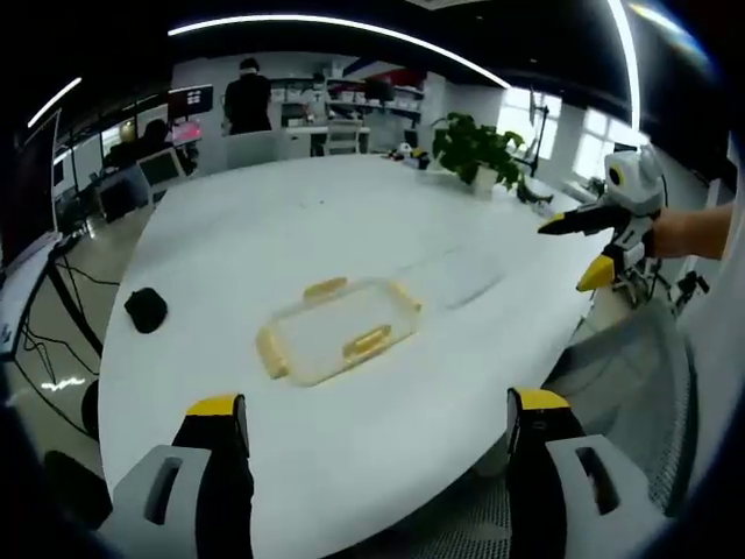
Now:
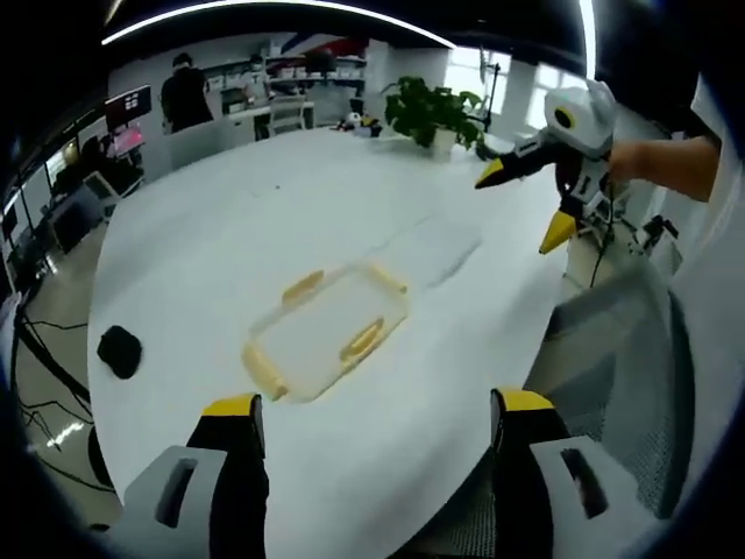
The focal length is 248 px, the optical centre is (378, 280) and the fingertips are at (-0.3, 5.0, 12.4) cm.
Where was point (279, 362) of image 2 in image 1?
[288, 348]
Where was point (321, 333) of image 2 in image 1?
[333, 331]
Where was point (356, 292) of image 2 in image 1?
[372, 303]
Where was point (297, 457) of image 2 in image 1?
[291, 435]
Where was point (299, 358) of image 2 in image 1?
[308, 347]
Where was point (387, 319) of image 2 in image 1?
[394, 329]
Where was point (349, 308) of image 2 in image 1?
[363, 314]
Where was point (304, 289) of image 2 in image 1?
[325, 291]
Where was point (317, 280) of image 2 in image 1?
[339, 285]
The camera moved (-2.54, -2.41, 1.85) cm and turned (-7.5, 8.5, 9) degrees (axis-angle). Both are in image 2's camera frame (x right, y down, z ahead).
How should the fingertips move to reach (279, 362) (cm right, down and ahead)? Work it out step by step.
Same point in image 1: (288, 348)
Lens distortion: too large to triangulate
Depth ≈ 23.0 cm
Right of the camera ≈ -10.2 cm
Down from the camera ≈ 8.4 cm
Offset = (right, down, depth) - fingertips = (-10.2, 8.4, 23.0) - (-0.3, 5.0, 12.4) = (-9.9, 3.4, 10.6) cm
Between the fingers? no
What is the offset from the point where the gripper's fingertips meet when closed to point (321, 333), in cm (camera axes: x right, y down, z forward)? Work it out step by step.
Same point in image 1: (333, 331)
Lens distortion: small
Without the rotation = (333, 331) rotated by (7.5, -8.5, -9) degrees = (301, 309)
Disparity in y = 309 - 333 = -24 px
Pixels from centre = 309 - 280 = 29 px
Depth = (focal length · move down - pixels from centre · move ahead) / disparity = (248 · (-2.41) - 29 · 1.85) / (-24) = (-597.68 - 53.65) / (-24) = -651.33 / (-24) = 27.1 cm
Right of the camera ≈ -6.5 cm
Down from the camera ≈ 6.0 cm
Offset = (right, down, depth) - fingertips = (-6.5, 6.0, 27.1) - (-0.3, 5.0, 12.4) = (-6.2, 1.0, 14.7) cm
Between the fingers? no
